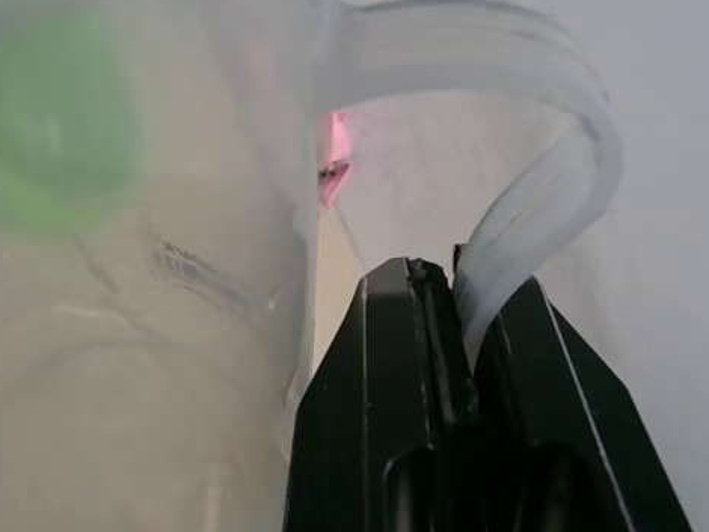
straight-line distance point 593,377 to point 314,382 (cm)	3
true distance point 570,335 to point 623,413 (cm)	1
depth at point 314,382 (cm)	6
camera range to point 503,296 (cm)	7
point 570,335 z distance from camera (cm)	7
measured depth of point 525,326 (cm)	7
